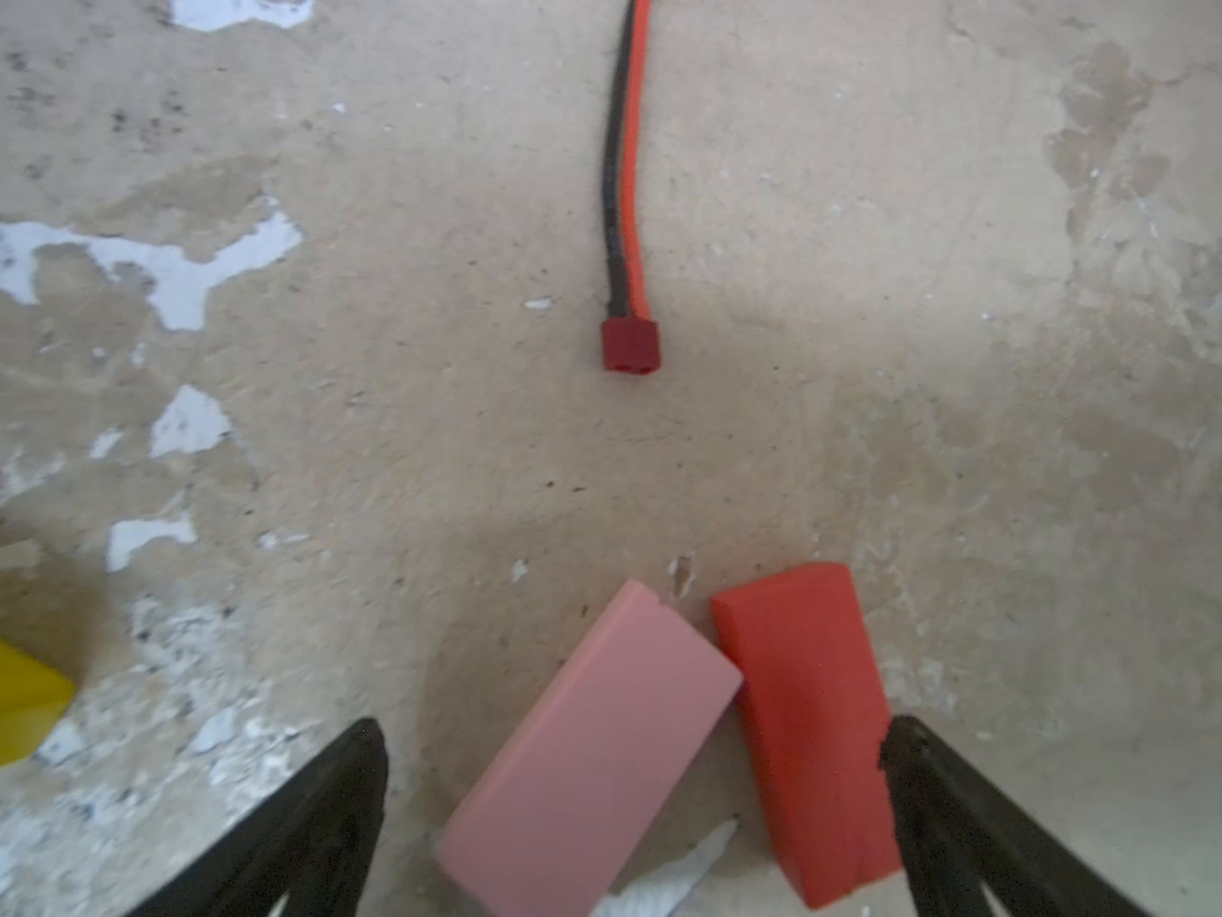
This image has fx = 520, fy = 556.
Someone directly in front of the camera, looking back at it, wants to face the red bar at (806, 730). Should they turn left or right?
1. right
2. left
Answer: 2
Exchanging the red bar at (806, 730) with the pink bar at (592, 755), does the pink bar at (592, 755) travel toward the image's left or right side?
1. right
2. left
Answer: 1
